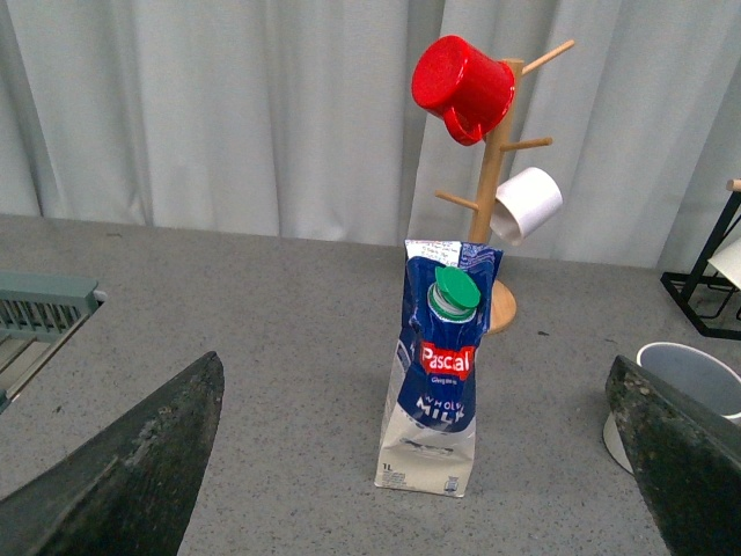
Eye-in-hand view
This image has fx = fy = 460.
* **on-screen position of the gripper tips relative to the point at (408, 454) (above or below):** above
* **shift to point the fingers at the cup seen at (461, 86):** right 2.7 in, up 0.8 in
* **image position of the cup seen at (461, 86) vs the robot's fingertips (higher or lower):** higher
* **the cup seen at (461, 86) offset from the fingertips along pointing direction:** 13.6 in
